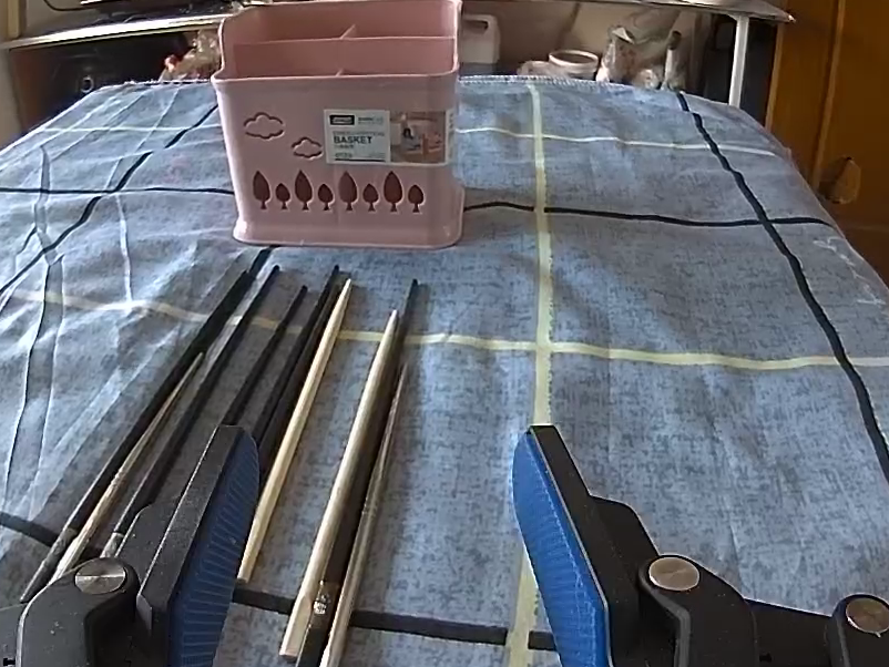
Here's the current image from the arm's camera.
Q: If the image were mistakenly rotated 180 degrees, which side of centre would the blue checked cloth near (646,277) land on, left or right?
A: left
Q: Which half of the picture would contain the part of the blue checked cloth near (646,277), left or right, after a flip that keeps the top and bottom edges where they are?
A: left
